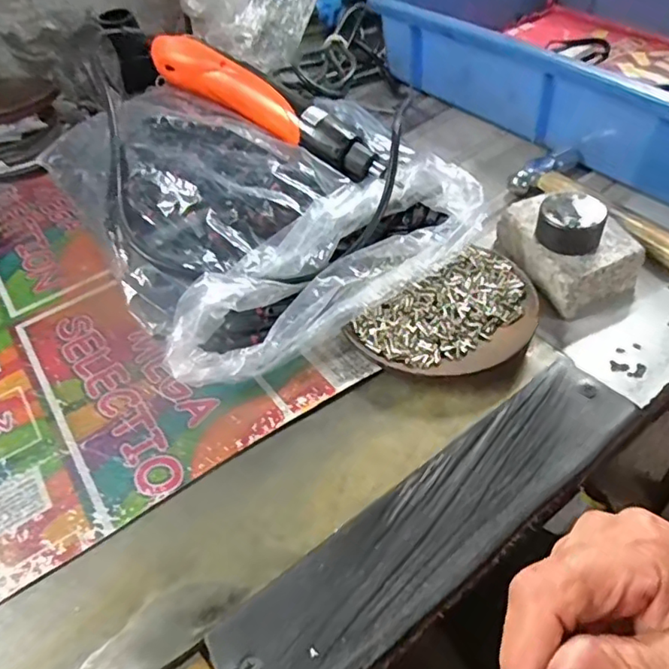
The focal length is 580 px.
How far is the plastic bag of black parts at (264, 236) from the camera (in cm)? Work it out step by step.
Edges: (162, 363), (475, 179)
Actual size ~ 25.9 cm
Size in pixels = sqrt((475 - 162)**2 + (363 - 179)**2) = 363 px
Depth = focal length * actual size / size in pixels = 580 * 25.9 / 363 = 41.4 cm
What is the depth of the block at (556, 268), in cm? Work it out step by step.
Edges: (522, 199), (616, 295)
Actual size ~ 8.7 cm
Size in pixels = sqrt((616 - 522)**2 + (295 - 199)**2) = 134 px
Depth = focal length * actual size / size in pixels = 580 * 8.7 / 134 = 37.7 cm
